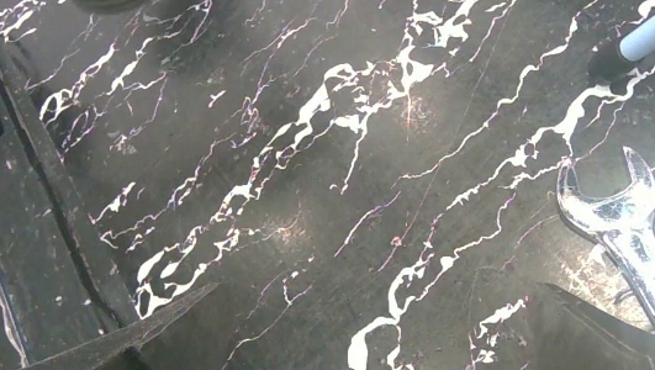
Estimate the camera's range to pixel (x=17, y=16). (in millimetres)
563 millimetres, roughly.
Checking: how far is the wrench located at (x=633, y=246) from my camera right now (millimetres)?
Estimated at 239 millimetres.
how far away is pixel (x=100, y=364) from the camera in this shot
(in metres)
Depth: 0.09 metres.
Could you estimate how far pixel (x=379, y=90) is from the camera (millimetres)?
It's about 342 millimetres away.
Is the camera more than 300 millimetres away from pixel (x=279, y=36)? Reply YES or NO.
YES
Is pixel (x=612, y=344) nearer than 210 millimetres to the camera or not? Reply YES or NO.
YES
